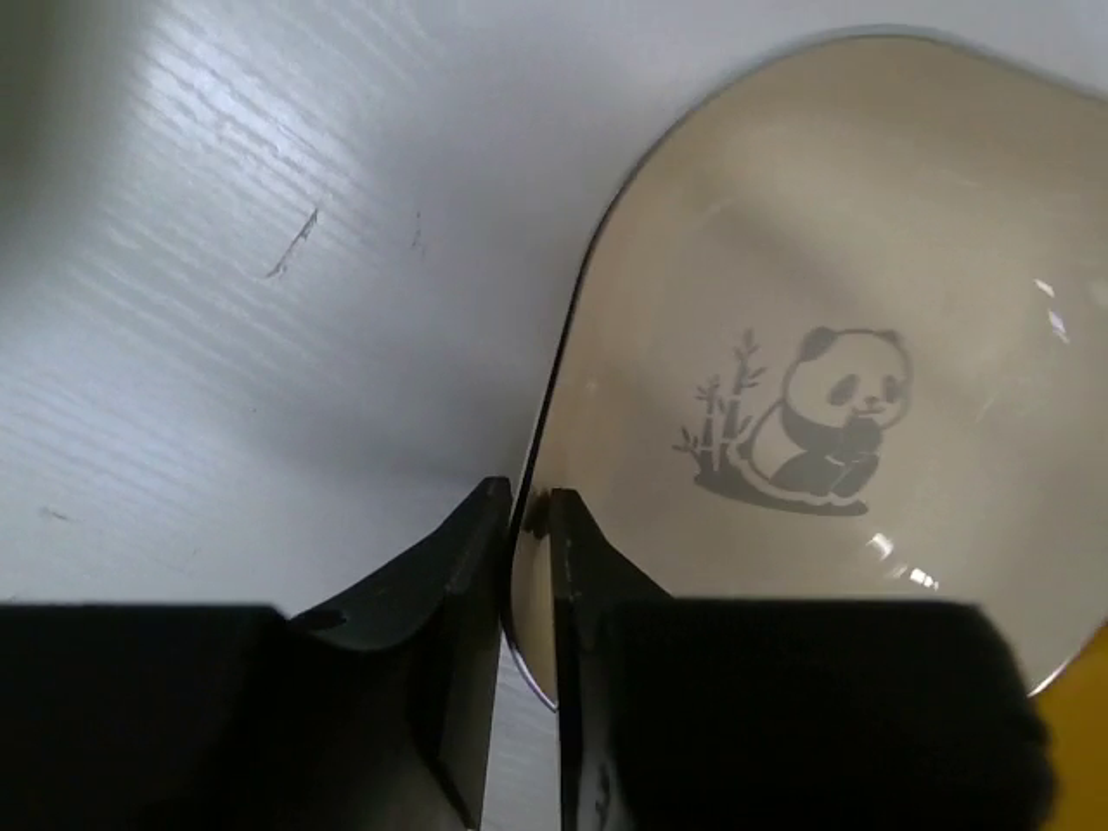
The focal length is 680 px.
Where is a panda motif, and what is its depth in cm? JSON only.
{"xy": [809, 450], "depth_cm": 16.0}
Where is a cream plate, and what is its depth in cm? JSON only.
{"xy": [833, 388], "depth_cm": 15.6}
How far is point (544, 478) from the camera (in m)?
0.153
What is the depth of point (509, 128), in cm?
13.1
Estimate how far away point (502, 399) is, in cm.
14.8
